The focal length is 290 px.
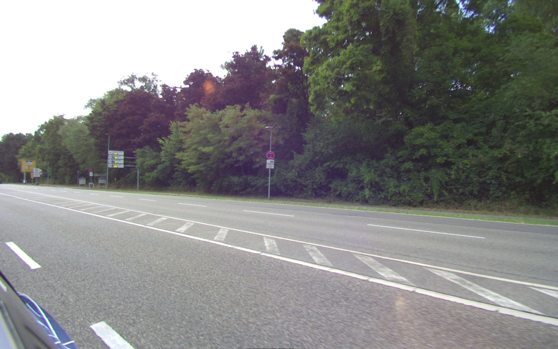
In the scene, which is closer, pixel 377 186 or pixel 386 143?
pixel 377 186

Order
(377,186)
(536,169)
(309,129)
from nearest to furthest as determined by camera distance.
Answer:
(536,169) < (377,186) < (309,129)

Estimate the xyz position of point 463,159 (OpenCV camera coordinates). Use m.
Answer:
(9.56, -0.68, 14.67)

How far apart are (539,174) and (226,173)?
2304 cm

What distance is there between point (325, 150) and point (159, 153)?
26992 millimetres

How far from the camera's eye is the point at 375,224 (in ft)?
30.0

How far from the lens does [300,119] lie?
2381 centimetres

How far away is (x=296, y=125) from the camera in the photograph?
22695mm

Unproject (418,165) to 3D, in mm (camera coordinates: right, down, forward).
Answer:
(8006, -413, 16117)

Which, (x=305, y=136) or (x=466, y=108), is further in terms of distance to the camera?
(x=305, y=136)

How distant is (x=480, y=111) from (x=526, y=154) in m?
4.29

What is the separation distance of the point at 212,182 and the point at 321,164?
43.5 ft

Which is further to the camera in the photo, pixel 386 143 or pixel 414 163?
pixel 386 143

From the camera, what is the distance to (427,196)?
15.4m

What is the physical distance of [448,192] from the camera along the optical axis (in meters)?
15.0

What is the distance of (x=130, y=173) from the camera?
146 feet

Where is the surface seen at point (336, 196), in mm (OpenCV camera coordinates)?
(4159, 1517, 19512)

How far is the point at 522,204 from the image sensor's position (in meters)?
13.1

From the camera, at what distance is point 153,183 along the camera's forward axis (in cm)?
3805

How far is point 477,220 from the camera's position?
962 centimetres

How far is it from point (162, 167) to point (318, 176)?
22.5 meters

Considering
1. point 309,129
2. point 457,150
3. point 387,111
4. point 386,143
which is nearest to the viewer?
point 457,150

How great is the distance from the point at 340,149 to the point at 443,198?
21.2ft
